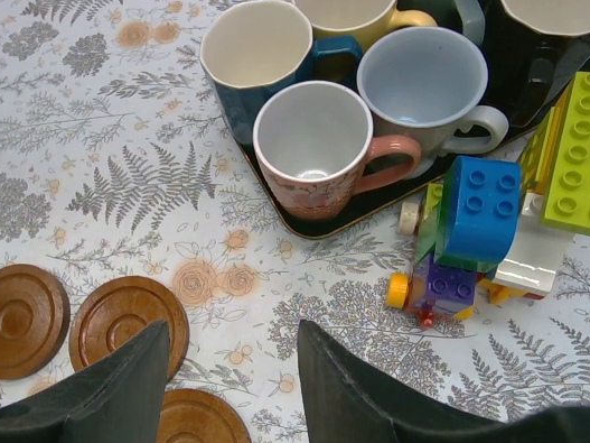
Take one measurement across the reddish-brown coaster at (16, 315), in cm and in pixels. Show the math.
True span ≈ 10.8 cm
Edge pixels: (14, 265), (14, 378)
Span in the image = 378 - 265 = 113 px
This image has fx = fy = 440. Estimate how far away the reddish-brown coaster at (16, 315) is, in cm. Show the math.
Distance from the camera = focal length · true span / span in the image = 440 · 10.8 / 113 = 42.1 cm
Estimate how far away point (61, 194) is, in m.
0.46
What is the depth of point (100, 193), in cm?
44.7
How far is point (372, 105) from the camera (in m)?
0.30
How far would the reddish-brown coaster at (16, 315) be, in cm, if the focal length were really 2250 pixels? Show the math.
Distance from the camera = focal length · true span / span in the image = 2250 · 10.8 / 113 = 215.0 cm
